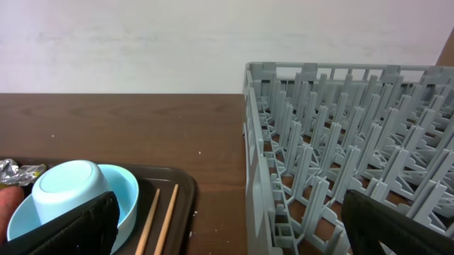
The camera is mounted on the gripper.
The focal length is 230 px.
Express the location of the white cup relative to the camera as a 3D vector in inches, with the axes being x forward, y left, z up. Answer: (8.3, 5.5, -2.1)
